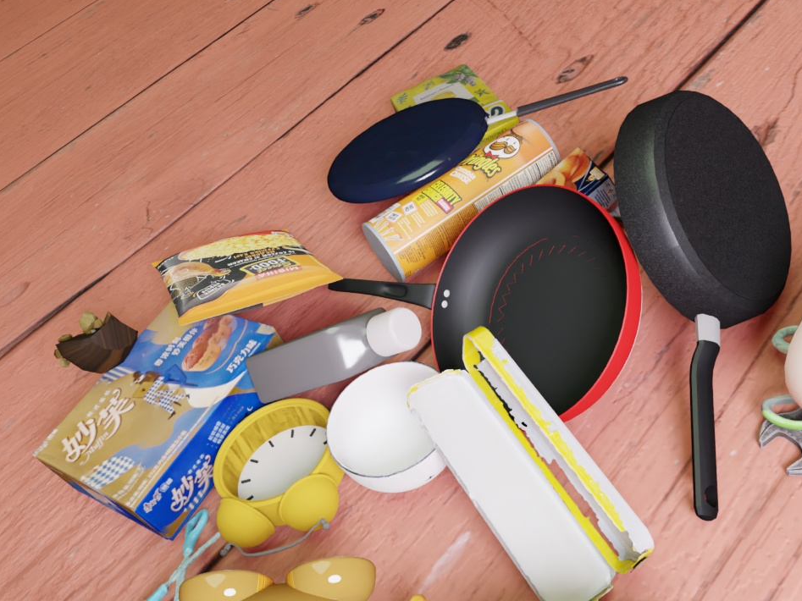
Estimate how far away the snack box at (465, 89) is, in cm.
98.6
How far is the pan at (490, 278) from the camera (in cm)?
71.0
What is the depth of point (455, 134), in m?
0.854
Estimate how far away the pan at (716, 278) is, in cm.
61.9
